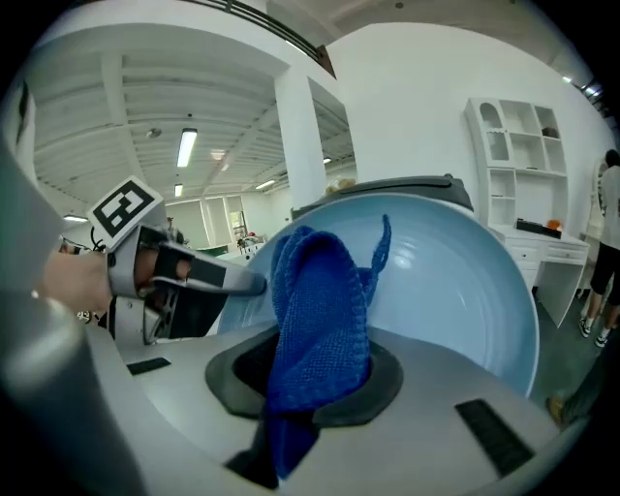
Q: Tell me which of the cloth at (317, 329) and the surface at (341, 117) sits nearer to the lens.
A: the cloth at (317, 329)
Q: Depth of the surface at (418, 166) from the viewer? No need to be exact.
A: 1.21 meters
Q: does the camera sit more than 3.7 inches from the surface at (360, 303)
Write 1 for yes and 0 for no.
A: 0
